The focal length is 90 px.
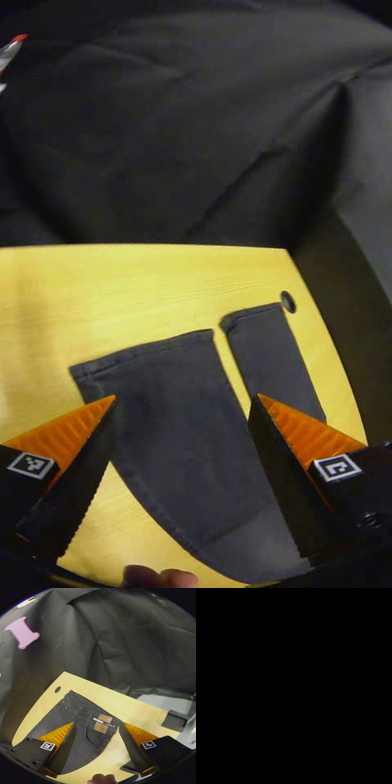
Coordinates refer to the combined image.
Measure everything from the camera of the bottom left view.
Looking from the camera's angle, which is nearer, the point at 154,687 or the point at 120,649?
the point at 120,649

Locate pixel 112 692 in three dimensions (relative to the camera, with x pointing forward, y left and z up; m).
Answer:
(0.350, -0.060, -0.032)

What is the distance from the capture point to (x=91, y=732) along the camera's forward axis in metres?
0.24

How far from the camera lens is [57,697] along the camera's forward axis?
0.48m

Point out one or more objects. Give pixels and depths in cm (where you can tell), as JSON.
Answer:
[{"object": "waist", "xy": [85, 708], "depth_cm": 32.9}, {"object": "dark flat box", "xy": [175, 720]}]

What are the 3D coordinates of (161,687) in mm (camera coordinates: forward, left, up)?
(877, -792, -19)

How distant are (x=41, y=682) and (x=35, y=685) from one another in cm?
6.0

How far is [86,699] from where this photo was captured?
36.6cm

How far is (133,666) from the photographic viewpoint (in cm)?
81.5

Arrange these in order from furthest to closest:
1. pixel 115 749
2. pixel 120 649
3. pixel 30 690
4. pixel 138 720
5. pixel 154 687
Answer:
pixel 154 687
pixel 120 649
pixel 30 690
pixel 138 720
pixel 115 749

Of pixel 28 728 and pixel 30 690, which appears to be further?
pixel 30 690

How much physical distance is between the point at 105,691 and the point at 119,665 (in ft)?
1.97

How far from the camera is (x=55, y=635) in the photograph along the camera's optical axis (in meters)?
0.54

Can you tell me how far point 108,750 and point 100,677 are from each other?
2.953ft

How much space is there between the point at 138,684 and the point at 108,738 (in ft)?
3.06

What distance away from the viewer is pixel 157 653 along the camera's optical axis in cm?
58.7

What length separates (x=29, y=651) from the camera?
0.44 metres

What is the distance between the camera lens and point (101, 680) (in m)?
1.06
